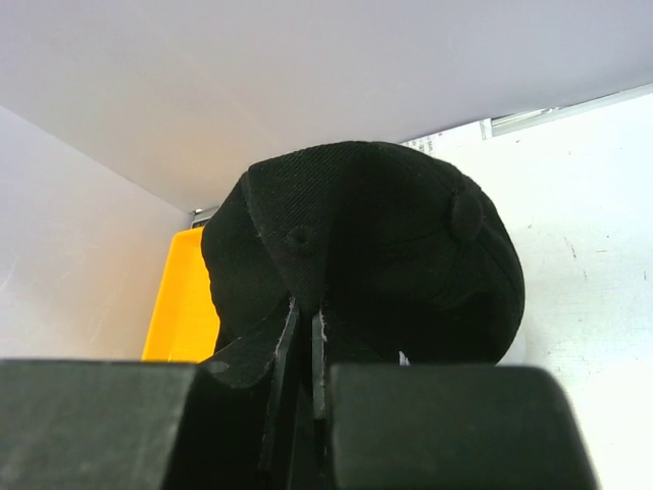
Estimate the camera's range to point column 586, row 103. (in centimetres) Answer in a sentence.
Point column 586, row 103 appears at a camera distance of 62.8 cm.
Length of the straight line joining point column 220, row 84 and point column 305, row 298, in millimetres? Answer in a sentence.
The actual distance between point column 220, row 84 and point column 305, row 298 is close to 659 mm.
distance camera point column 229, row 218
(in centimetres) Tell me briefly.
The depth of point column 229, row 218 is 14.6 cm.
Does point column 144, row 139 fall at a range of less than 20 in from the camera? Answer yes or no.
No
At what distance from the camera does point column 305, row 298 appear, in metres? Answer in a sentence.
Point column 305, row 298 appears at a camera distance of 0.120 m.
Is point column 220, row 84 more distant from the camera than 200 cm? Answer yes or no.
No
